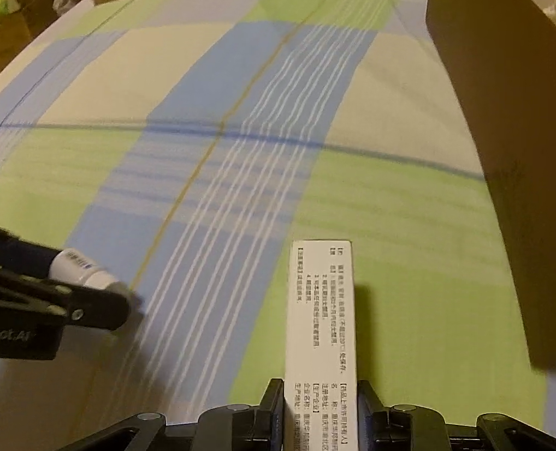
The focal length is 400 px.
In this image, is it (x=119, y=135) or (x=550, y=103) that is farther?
(x=119, y=135)

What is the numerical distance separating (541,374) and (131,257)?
227 mm

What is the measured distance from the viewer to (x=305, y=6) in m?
0.395

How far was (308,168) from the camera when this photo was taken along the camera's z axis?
0.816ft

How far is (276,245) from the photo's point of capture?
0.218 meters

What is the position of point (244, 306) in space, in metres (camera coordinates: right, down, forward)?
(-0.017, 0.039, 0.199)

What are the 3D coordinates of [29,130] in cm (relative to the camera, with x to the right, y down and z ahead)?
(-24.3, -10.3, 34.2)

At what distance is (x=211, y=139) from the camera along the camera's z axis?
0.913 feet

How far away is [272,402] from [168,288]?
0.120 m

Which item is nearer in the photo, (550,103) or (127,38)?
(550,103)

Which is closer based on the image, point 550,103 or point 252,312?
point 550,103

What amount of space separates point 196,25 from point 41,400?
379mm

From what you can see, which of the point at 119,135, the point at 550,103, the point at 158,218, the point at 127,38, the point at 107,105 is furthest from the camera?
the point at 127,38

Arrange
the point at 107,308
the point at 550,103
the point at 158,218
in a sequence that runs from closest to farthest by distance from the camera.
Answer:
1. the point at 550,103
2. the point at 107,308
3. the point at 158,218

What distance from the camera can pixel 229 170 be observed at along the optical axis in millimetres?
257

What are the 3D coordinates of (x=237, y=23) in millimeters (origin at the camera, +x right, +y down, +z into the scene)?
(-46, -211, 386)

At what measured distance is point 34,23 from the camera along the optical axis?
2.999 ft

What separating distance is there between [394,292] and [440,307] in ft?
0.079

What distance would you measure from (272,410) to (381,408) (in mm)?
29

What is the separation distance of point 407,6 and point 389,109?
0.196 m

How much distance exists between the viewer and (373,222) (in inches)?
8.63

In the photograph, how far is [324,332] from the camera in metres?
0.127

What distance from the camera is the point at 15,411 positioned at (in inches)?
7.01
